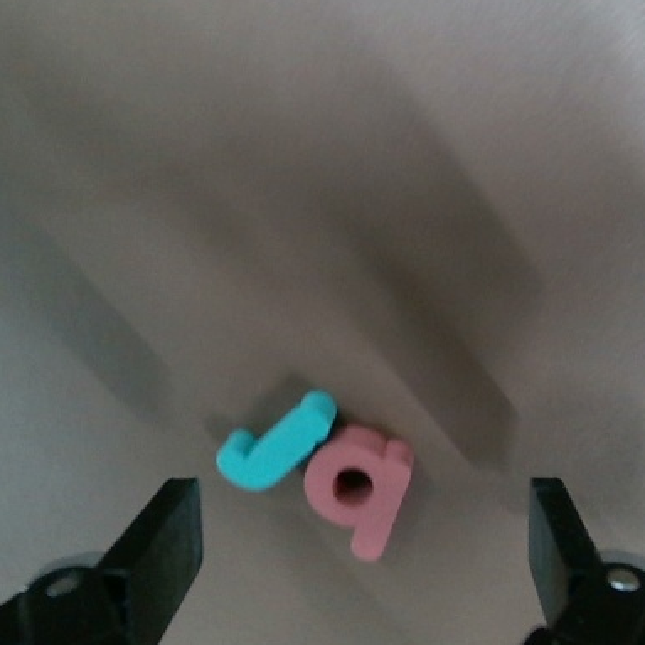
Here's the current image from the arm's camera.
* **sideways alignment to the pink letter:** 2 millimetres to the left
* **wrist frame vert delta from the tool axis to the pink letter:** 5 millimetres up
